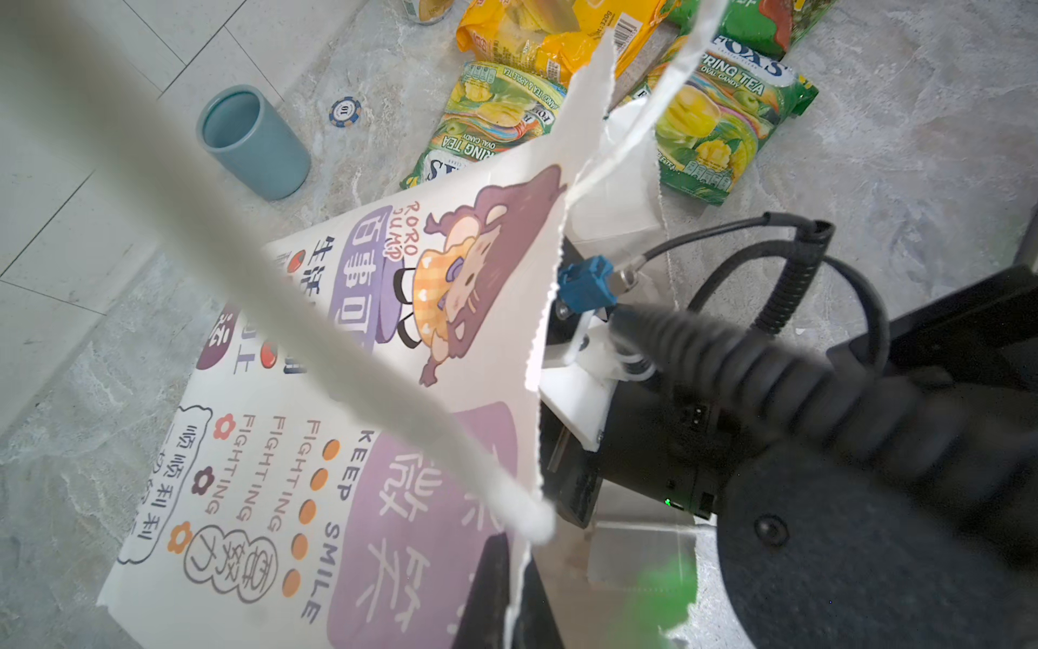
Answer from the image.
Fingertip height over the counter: 20 centimeters
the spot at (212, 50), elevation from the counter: 5 centimeters
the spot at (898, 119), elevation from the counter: 0 centimeters
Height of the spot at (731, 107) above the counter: 3 centimeters
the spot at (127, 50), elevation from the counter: 10 centimeters
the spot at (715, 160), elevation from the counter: 2 centimeters
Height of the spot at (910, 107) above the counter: 0 centimeters
